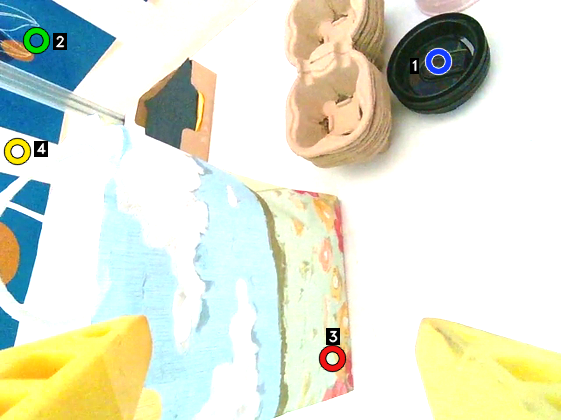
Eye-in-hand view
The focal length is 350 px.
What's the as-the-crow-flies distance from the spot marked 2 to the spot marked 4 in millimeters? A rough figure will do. 251 mm
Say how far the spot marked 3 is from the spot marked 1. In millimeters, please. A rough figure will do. 307 mm
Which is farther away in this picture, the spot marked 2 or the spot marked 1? The spot marked 2
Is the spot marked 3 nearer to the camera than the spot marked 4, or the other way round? The spot marked 3
